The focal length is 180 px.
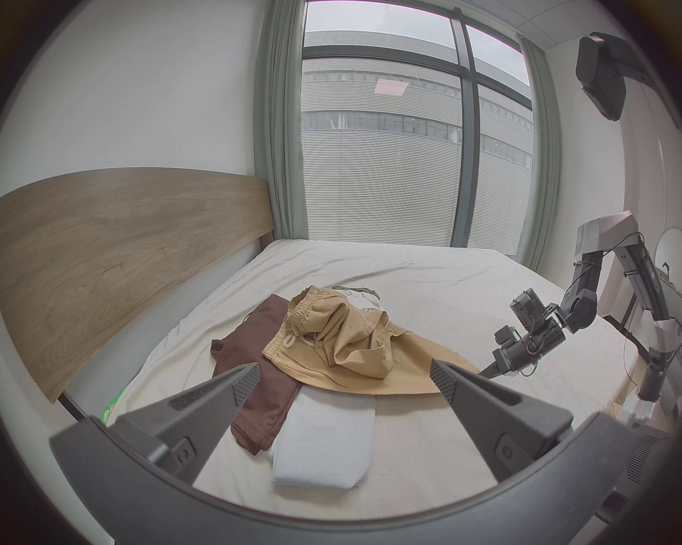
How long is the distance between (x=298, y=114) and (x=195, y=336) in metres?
1.431

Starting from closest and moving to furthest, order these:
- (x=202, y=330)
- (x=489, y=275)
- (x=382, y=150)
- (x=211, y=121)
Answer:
(x=202, y=330)
(x=211, y=121)
(x=489, y=275)
(x=382, y=150)

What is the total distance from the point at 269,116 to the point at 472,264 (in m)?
1.712

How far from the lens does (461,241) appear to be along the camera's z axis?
1.426 meters

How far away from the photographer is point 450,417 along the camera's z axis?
0.257 meters

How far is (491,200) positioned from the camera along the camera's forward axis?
4.206ft

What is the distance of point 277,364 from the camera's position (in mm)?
318

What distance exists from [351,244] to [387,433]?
118.2 centimetres

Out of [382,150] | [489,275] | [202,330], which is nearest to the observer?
[202,330]

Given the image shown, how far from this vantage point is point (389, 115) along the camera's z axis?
45.54 inches

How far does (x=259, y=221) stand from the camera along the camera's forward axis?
3.689 feet

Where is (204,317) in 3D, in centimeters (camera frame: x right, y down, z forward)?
(-43.2, 14.7, 49.6)

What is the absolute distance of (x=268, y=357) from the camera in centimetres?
32.5

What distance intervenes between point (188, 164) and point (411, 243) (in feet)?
5.256

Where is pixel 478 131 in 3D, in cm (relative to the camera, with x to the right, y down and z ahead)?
(112.8, -114.8, 103.8)

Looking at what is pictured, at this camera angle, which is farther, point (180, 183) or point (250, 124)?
point (250, 124)

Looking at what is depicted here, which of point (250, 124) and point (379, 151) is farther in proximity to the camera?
point (379, 151)

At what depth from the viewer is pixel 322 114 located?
1.172 metres

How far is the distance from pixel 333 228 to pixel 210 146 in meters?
1.043

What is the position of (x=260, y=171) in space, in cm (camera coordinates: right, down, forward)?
(-58.6, -74.5, 119.8)

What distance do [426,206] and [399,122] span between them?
0.731 meters

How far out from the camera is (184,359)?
1.123ft

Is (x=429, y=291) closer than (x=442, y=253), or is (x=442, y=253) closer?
(x=429, y=291)
